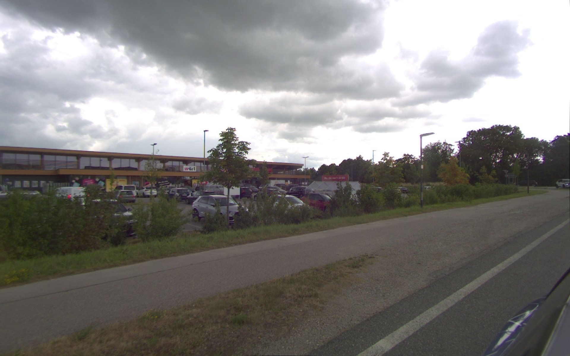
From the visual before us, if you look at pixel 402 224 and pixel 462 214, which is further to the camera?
pixel 462 214

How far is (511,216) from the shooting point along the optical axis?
11.7m

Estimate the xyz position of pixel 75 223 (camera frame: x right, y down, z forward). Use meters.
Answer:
(-5.90, 1.36, 8.44)

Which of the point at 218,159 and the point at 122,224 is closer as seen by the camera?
the point at 122,224

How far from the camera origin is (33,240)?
765cm

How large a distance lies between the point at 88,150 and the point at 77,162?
146 inches

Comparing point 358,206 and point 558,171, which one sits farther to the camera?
point 558,171

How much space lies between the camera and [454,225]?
392 inches

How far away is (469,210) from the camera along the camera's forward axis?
48.8 ft

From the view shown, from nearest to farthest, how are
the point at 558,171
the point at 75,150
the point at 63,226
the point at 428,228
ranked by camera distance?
1. the point at 63,226
2. the point at 428,228
3. the point at 75,150
4. the point at 558,171

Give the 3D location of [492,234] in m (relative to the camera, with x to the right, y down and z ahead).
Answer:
(5.70, 1.55, 7.97)

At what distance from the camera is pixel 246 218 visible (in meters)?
12.5

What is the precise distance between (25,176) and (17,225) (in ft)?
207

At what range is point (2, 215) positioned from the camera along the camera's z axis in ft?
23.9

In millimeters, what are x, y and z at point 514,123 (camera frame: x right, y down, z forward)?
(63038, -13395, 79704)

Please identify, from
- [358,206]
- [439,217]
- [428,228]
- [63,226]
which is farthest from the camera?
[358,206]

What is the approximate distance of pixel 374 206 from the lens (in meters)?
18.0

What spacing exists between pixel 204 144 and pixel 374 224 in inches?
1089

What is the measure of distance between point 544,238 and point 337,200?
37.1 feet

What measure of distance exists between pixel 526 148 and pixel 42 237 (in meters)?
99.2

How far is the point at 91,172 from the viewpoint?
54.7 meters

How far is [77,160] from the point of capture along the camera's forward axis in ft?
198

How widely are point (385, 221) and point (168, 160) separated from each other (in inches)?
2732
